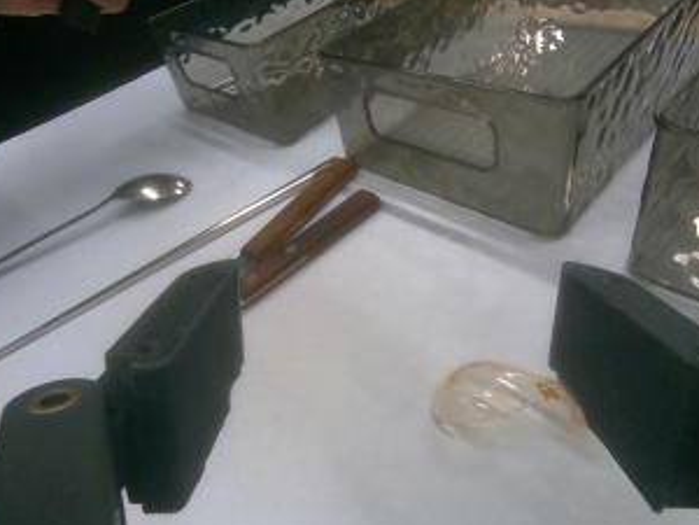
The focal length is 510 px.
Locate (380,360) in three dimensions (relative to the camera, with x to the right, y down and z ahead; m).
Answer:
(0.014, 0.042, 0.220)

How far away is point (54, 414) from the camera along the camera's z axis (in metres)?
0.062

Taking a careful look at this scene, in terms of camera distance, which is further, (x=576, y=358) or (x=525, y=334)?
(x=525, y=334)

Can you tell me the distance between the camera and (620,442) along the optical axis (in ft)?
0.264

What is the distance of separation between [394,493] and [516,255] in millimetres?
129

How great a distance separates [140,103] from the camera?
1.568 ft

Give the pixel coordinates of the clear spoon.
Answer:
[497, 400]

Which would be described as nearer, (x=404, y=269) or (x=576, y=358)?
(x=576, y=358)

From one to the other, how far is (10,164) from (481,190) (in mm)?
402

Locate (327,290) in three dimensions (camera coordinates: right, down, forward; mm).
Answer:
(-11, 14, 257)

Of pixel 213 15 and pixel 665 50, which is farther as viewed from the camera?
pixel 213 15

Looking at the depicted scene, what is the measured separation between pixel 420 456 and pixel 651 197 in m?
0.133

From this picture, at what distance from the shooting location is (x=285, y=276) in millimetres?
265

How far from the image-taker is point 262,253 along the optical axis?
0.891ft

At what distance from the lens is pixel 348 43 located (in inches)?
11.75

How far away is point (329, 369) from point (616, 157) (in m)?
0.184

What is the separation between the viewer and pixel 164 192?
0.346 meters

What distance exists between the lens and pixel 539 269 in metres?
0.240
